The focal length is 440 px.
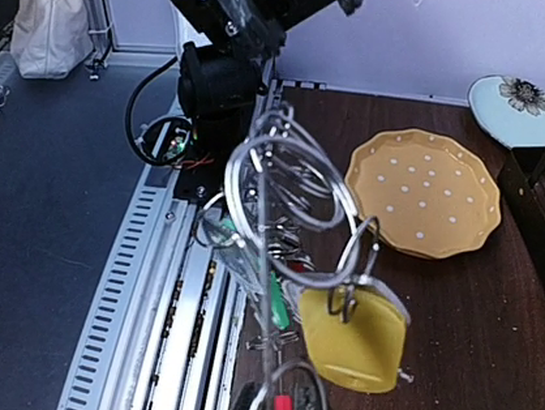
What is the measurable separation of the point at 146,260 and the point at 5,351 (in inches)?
7.22

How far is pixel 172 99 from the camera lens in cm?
62.6

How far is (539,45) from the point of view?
598 mm

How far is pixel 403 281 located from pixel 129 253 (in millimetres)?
294

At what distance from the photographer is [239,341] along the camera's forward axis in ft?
1.349

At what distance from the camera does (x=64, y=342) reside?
1.297 ft

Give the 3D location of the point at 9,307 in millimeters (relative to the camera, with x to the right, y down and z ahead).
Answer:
(-281, 115, 412)

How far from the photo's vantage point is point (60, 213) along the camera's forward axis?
490 mm

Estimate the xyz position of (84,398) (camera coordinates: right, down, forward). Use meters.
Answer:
(-0.174, 0.183, 0.363)

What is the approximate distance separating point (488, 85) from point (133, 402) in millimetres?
665

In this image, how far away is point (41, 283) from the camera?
43.3 centimetres

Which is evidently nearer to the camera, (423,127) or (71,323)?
(71,323)

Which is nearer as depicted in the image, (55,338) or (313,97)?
(55,338)

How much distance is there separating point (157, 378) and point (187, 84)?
29.6 cm

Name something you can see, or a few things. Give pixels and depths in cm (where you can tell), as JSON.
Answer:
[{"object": "scalloped plate", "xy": [428, 192], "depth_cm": 51.5}, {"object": "yellow tag", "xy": [356, 342]}]

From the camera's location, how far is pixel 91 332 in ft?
1.328

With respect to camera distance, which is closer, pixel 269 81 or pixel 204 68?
pixel 204 68

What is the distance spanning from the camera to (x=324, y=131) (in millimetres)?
595
